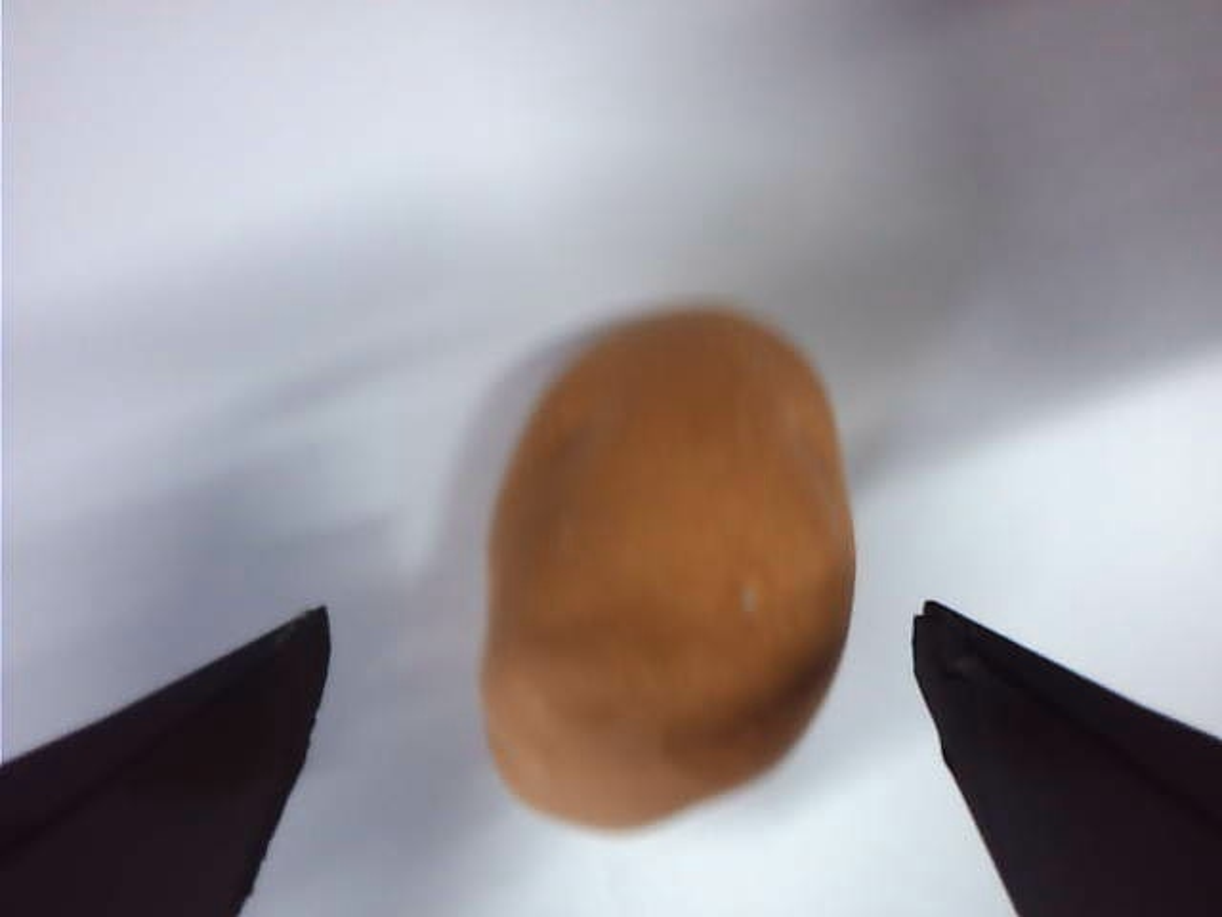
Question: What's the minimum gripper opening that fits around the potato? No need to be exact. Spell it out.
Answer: Seven centimetres.

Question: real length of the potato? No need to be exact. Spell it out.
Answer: Ten centimetres.

